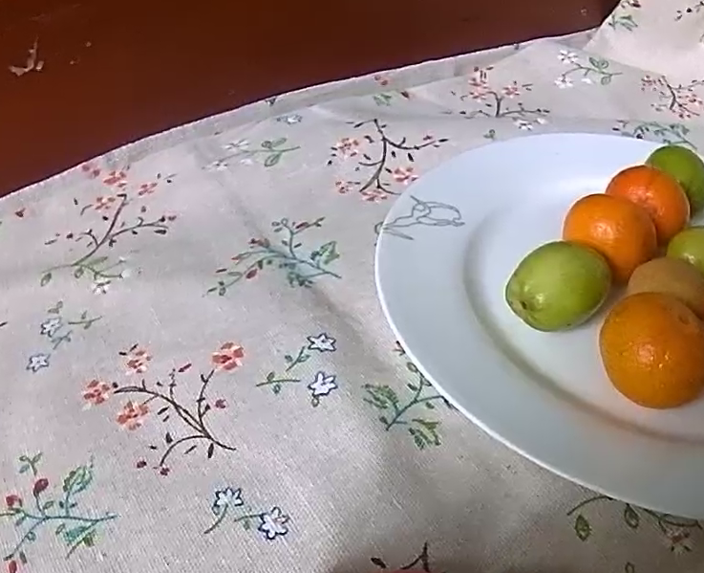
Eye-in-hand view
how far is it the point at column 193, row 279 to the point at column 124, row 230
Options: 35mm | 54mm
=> 54mm
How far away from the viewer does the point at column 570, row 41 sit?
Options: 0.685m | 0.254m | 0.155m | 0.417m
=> 0.417m
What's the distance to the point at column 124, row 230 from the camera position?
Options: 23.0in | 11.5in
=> 11.5in
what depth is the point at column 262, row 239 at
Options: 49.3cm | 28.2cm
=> 28.2cm
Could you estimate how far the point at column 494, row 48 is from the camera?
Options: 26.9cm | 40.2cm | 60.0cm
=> 40.2cm
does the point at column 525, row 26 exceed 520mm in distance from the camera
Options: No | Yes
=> No
